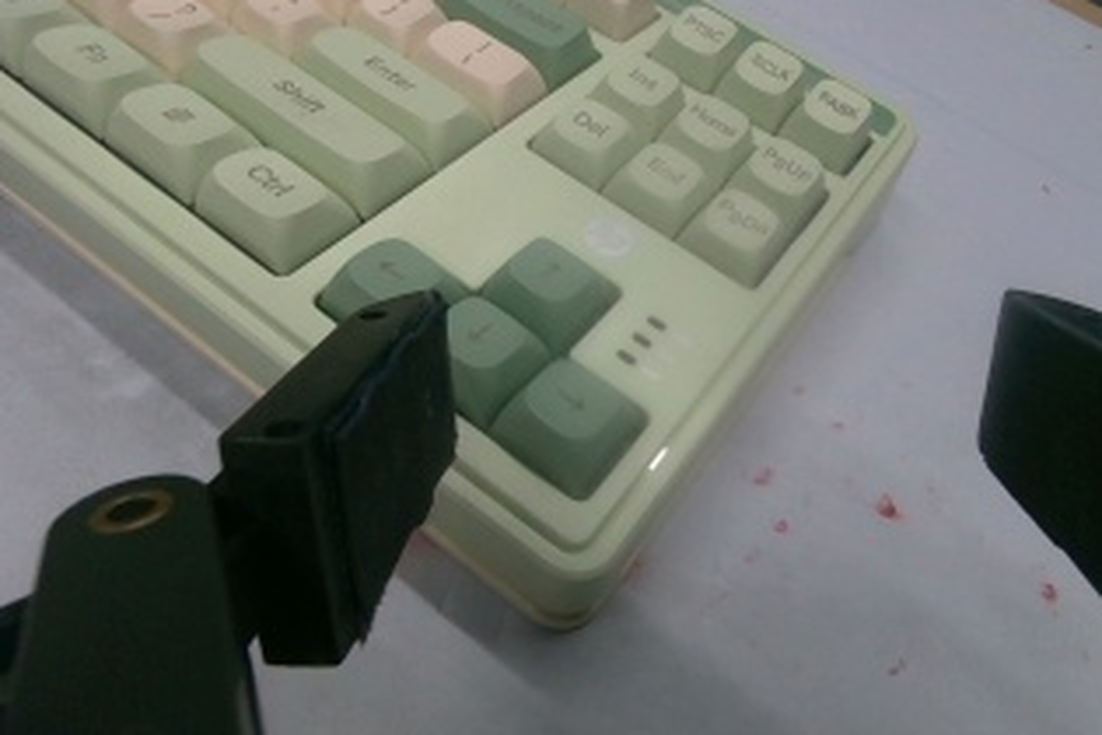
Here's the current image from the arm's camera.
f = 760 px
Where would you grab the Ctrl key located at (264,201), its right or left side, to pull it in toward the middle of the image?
right
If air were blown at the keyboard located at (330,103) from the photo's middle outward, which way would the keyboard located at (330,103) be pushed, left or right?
left
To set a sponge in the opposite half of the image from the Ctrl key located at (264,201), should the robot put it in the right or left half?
right
